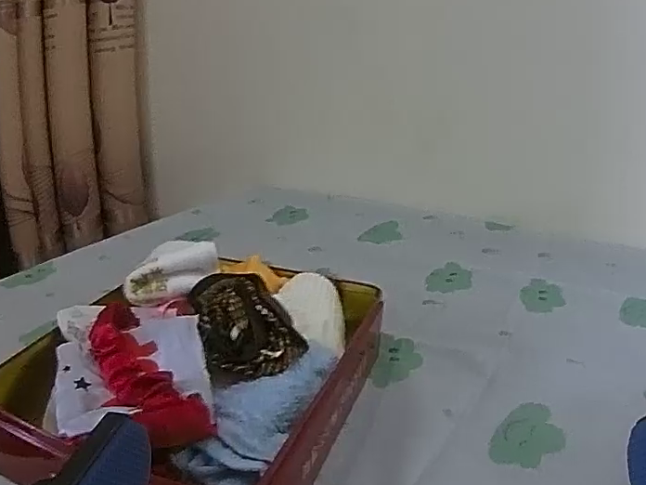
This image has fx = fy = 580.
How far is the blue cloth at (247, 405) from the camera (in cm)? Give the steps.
Physical size ≈ 4.1 cm
Opposite edges: (220, 387), (288, 432)
Size in pixels = √((288 − 220)² + (432 − 387)²) = 82 px
Distance from the camera = focal length × physical size / size in pixels = 580 × 4.1 / 82 = 29.0 cm
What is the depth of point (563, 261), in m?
0.60
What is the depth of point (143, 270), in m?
0.32
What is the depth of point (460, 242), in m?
0.64
